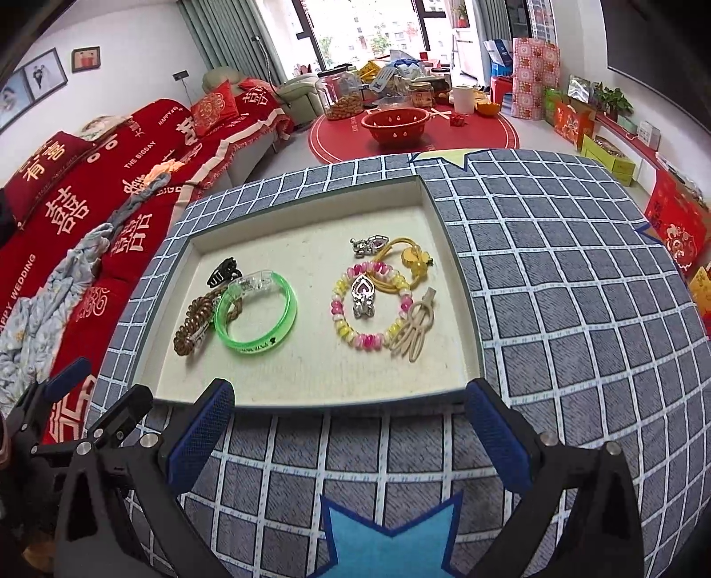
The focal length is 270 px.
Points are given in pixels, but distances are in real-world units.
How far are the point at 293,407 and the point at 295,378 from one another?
0.047m

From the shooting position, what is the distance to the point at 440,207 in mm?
261

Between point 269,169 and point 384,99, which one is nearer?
point 384,99

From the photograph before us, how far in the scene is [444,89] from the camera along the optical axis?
787mm

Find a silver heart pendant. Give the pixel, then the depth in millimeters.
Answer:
[363, 297], 210 millimeters

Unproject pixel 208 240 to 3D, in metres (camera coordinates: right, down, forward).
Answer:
(-0.175, -0.080, 0.306)

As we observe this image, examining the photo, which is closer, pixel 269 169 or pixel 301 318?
pixel 301 318

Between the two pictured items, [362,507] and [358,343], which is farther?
[358,343]

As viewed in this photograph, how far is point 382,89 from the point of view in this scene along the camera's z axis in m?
0.838

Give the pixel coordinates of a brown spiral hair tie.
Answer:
(192, 323)

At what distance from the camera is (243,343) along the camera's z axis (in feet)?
0.656

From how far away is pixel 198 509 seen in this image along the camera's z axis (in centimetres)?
14.4

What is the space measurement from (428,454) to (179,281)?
30.8 centimetres

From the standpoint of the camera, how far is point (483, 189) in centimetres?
26.5

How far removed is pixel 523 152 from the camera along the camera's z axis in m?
0.292

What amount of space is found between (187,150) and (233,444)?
194.3cm

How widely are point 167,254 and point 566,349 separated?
0.516 meters

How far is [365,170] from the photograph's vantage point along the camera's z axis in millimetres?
346

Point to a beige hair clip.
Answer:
(413, 331)

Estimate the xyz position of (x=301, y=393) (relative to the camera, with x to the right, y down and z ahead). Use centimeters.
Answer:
(-3.2, 6.2, 18.3)

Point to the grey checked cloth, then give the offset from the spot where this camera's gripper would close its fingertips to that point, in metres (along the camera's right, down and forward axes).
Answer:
[556, 284], offset (0.169, -0.052, 0.047)

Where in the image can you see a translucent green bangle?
(257, 313)
